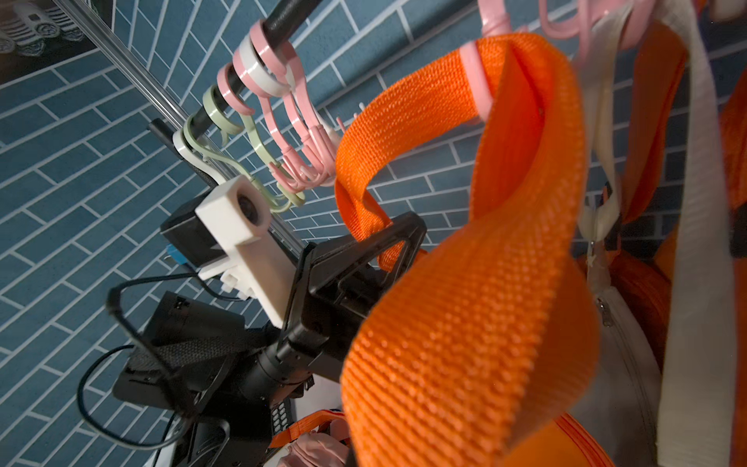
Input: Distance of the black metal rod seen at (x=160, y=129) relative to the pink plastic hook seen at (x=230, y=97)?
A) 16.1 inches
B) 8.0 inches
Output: B
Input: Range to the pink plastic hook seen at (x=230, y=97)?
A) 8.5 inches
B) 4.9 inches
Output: A
